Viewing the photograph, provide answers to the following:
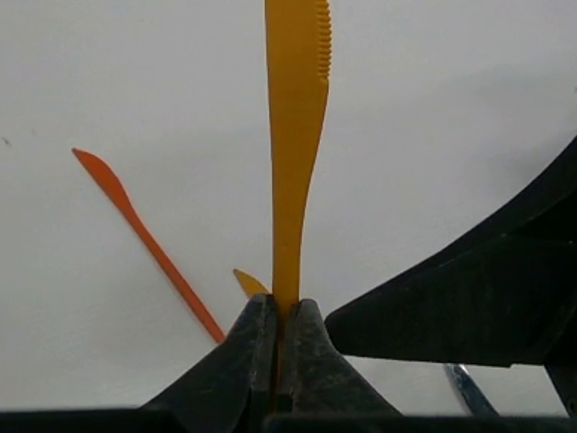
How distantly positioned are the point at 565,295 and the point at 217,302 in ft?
0.85

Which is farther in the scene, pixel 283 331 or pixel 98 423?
pixel 283 331

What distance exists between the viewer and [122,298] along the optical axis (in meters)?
0.39

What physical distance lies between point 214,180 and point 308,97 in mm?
304

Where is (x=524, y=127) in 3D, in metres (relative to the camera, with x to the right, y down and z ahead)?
(0.198, -0.075, 0.483)

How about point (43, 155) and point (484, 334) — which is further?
point (43, 155)

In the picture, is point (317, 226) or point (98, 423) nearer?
point (98, 423)

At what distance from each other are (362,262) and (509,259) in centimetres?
25.3

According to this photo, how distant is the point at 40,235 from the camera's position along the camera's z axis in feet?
1.30

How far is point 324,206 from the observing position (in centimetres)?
43.2

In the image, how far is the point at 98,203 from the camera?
411 millimetres

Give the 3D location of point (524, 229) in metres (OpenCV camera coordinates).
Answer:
(0.067, 0.004, 0.162)

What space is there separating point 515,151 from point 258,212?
0.721 feet

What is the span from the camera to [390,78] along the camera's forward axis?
0.48 meters

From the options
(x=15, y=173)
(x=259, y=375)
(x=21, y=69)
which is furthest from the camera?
(x=21, y=69)

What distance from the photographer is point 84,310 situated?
0.38 m

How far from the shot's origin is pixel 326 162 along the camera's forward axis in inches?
17.56

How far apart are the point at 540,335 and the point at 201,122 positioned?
31.8 centimetres

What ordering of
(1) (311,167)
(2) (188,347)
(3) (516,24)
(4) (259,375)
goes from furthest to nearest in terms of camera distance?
(3) (516,24)
(2) (188,347)
(1) (311,167)
(4) (259,375)

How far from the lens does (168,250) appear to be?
405 millimetres

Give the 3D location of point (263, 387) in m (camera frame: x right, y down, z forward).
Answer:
(-0.004, 0.026, 0.086)

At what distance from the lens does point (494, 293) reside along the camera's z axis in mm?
174

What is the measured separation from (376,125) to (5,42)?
291 mm
